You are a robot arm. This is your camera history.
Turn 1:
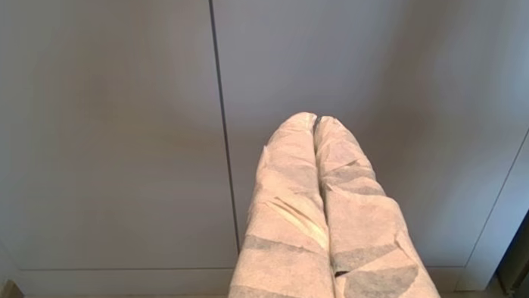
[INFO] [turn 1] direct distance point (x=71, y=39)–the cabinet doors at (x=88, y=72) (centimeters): 5
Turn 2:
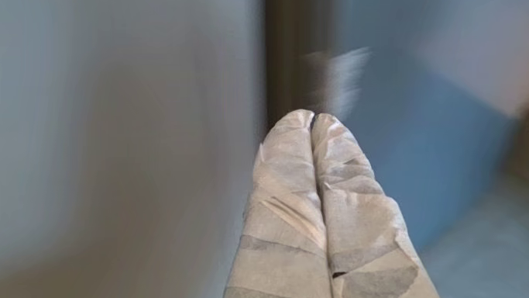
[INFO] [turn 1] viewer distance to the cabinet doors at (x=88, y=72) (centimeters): 67
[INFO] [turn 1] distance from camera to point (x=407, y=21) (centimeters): 62
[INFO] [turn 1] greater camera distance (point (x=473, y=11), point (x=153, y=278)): point (x=153, y=278)
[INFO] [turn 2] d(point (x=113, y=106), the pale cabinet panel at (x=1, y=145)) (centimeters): 9
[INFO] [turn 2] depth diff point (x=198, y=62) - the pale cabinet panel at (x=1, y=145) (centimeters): 9
